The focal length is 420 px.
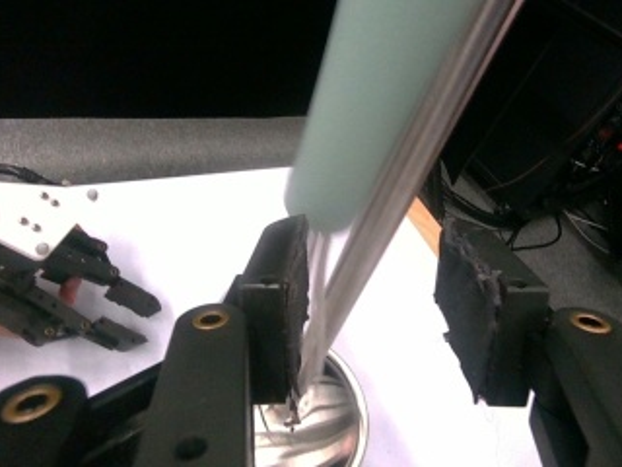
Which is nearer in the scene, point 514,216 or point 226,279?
point 226,279

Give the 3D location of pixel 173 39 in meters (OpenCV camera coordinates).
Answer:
(-0.393, -0.559, 1.233)

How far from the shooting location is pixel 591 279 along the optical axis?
5.180 ft

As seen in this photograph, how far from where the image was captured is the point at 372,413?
36.7 cm

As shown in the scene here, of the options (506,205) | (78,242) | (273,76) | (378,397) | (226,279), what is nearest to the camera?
(78,242)

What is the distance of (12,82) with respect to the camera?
45.75 inches

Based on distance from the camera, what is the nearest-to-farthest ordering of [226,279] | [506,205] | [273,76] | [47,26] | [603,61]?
[226,279], [47,26], [603,61], [273,76], [506,205]

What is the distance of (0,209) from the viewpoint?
24.1cm

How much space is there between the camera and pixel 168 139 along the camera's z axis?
1.365 metres

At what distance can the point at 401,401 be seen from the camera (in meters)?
0.380

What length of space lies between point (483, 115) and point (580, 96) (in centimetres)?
28.8

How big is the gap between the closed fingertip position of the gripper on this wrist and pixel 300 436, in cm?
27.1

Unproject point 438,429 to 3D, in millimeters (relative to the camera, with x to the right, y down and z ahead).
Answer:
(114, 174, 370)

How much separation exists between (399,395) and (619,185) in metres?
1.991

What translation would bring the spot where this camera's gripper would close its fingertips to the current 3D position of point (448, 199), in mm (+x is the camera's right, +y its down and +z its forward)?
(526, -141, 1526)

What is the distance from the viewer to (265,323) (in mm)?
74

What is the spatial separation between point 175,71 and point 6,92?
446mm

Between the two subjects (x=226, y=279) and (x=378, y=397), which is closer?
(x=378, y=397)

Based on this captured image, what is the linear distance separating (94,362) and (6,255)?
4.69 inches

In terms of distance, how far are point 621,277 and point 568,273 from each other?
10.50 inches

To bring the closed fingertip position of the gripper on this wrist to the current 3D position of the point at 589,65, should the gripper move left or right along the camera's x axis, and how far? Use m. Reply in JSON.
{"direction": "right", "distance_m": 0.822}

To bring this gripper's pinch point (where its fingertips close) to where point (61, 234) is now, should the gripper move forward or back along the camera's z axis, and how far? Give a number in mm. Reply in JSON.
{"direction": "forward", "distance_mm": 150}

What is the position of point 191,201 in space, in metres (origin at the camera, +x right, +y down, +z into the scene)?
(-0.134, -0.036, 0.484)

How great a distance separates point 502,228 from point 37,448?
70.62 inches

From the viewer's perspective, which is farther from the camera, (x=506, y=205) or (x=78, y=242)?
(x=506, y=205)

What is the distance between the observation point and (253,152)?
4.683 ft

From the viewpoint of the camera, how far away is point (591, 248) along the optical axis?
1.715 meters
